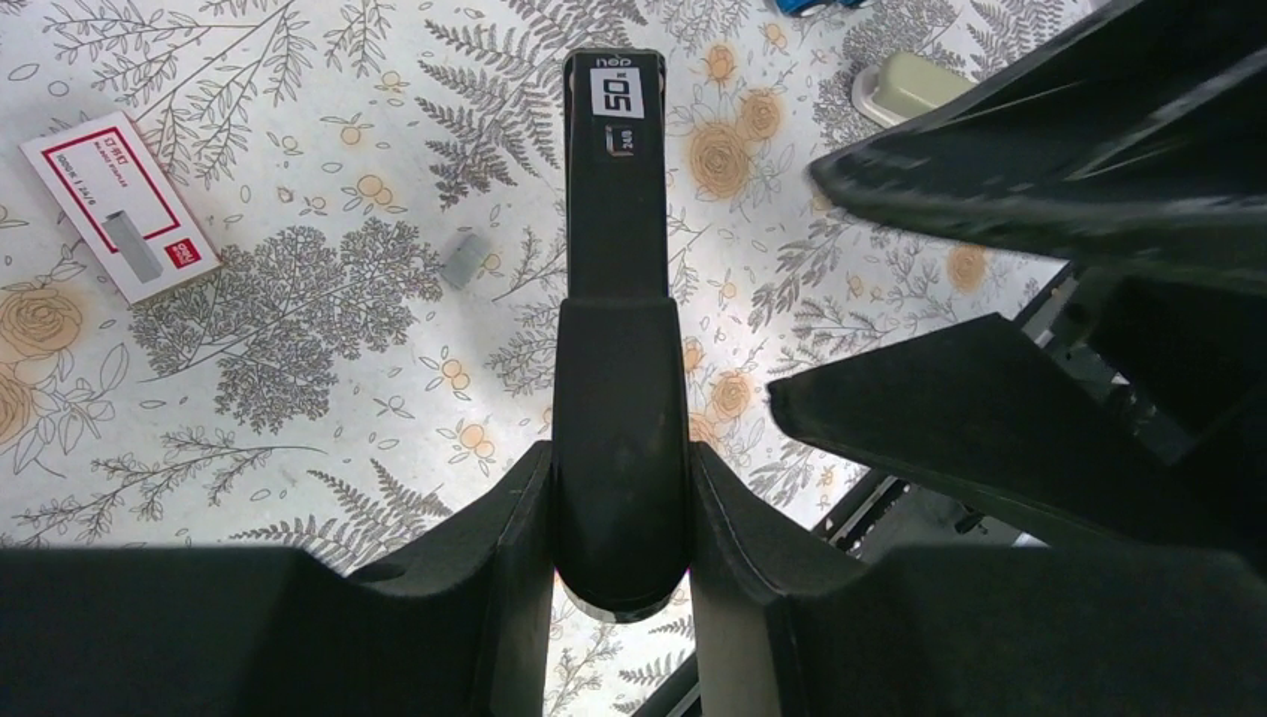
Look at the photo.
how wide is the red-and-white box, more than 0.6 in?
Yes
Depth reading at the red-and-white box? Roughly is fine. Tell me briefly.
Looks like 10 in.
